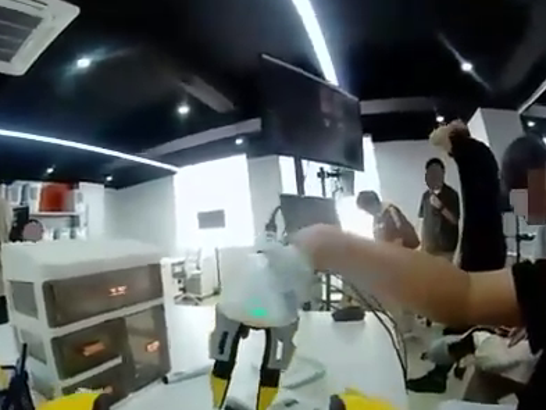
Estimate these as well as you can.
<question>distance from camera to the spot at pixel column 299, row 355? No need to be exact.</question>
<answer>517 millimeters</answer>
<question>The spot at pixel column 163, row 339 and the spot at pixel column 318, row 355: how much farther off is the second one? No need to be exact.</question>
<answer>87 millimeters</answer>
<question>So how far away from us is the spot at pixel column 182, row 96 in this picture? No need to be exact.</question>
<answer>3505 millimeters</answer>
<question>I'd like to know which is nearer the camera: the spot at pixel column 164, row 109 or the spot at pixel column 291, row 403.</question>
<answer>the spot at pixel column 291, row 403</answer>
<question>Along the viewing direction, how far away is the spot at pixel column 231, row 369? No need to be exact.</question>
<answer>280 millimeters</answer>
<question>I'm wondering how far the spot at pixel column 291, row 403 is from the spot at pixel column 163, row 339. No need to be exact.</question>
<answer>237 millimeters</answer>
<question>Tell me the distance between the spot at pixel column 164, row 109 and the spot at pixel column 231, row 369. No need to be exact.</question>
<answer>4021 millimeters</answer>
